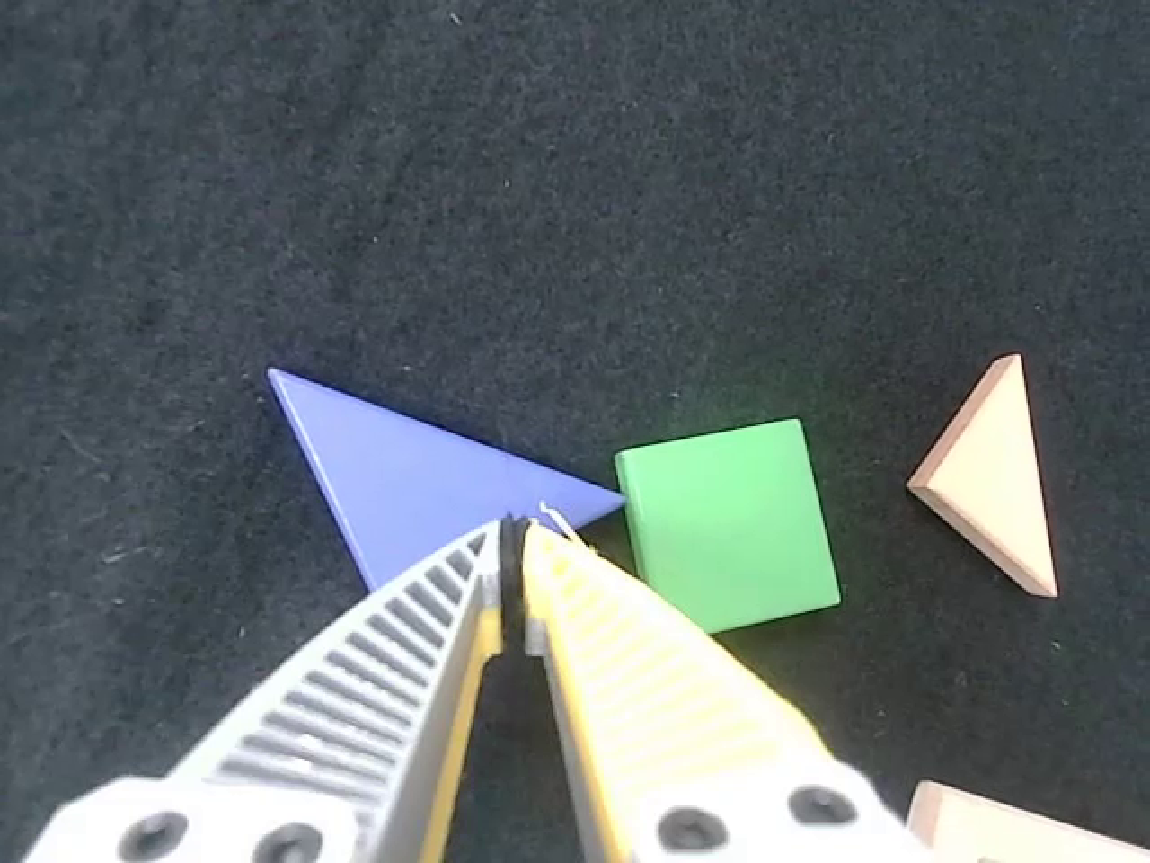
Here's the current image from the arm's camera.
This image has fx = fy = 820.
Which piece, right or left, would the blue triangle @ (405, 484) land in if the picture were sliced top to bottom at a point between the green square @ (725, 516) and the blue triangle @ (405, 484)?
Answer:
left
To carry the tan triangle @ (980, 480) over to the green square @ (725, 516), should the arm head toward the right side of the frame?
Answer:
no
Would the tan triangle @ (980, 480) mostly fit inside a crop of the image's right half?
Answer:
yes
